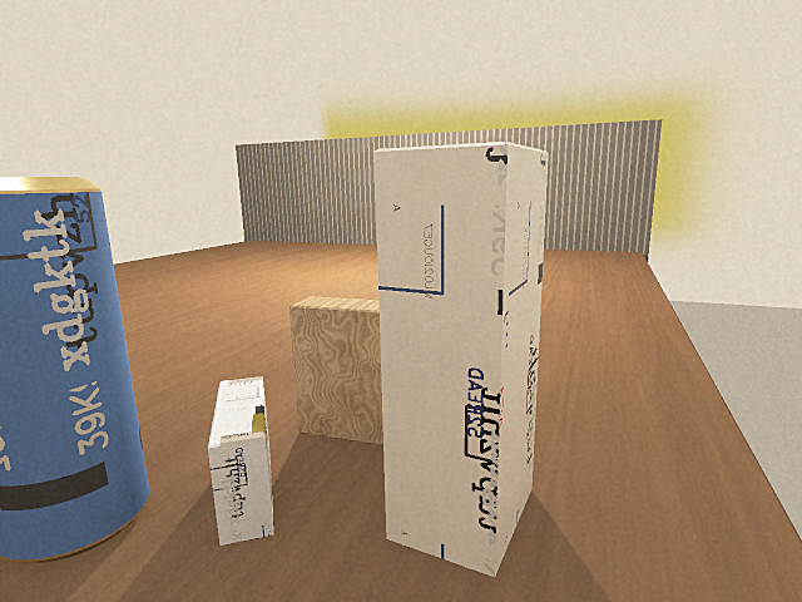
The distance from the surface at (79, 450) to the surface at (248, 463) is 2 inches.
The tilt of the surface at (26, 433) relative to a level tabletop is 90°.
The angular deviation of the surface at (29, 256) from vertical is 0°.
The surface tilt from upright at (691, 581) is 90°.
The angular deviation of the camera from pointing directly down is 76°.
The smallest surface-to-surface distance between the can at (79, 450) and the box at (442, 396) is 4 inches.
